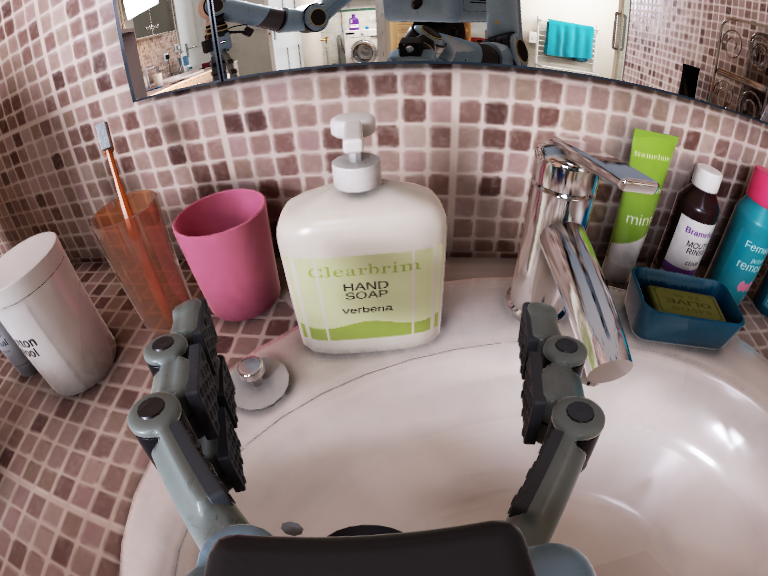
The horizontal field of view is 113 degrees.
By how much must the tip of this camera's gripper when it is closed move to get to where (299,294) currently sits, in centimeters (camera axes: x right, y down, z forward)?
(-4.6, -1.4, 8.8)

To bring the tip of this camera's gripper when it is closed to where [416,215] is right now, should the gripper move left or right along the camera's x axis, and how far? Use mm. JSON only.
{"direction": "right", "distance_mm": 23}

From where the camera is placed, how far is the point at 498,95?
27.2 centimetres

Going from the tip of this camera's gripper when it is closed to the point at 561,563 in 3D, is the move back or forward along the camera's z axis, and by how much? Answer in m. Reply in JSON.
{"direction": "back", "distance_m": 0.103}

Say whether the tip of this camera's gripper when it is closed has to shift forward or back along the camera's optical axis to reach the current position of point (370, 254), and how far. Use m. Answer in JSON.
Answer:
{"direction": "forward", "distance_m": 0.069}

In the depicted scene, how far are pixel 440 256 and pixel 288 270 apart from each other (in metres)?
0.09

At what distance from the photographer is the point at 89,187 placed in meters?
0.34

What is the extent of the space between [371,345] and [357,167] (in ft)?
0.40

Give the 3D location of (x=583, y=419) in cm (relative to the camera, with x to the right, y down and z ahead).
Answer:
(5.0, 3.3, 8.5)

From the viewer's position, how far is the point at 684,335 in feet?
0.77

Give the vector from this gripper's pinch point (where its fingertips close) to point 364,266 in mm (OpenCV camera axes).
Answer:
(-6, -30, 73)

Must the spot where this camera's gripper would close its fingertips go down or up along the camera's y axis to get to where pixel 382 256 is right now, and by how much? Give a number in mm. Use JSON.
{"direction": "up", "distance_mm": 36}

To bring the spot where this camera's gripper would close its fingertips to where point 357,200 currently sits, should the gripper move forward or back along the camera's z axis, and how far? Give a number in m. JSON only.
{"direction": "forward", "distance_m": 0.060}

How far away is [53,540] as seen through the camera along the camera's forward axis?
0.506 feet

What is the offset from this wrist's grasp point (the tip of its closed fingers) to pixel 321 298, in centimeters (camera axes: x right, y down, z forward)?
(-3.2, -1.2, 8.7)

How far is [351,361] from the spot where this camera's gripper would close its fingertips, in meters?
0.12

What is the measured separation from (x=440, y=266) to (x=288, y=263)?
0.09 metres

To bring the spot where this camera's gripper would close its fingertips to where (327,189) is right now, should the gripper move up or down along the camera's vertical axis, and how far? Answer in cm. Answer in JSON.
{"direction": "up", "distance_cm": 7.3}

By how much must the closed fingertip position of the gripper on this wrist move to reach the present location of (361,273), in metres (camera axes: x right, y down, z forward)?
(-0.007, -0.027, 0.076)

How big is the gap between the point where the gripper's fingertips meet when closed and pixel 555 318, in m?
0.07
